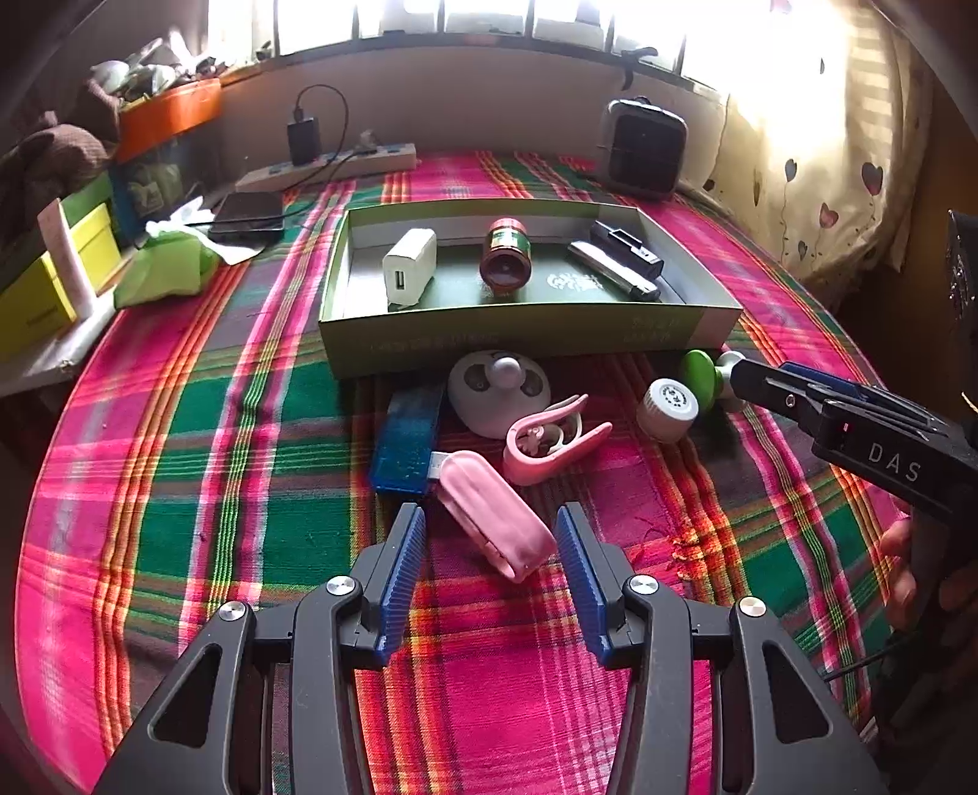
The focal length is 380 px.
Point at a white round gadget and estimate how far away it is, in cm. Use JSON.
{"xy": [499, 392], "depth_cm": 15.4}
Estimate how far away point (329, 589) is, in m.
0.074
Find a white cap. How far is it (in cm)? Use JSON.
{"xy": [667, 407], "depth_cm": 15.5}
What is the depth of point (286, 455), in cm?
14.8
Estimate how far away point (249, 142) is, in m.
0.420
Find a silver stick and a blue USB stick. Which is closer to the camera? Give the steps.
Silver stick: at (612, 269), depth ≈ 24.0 cm
Blue USB stick: at (407, 441), depth ≈ 14.0 cm
Comparison: 14.0 < 24.0
Closer to the camera: blue USB stick
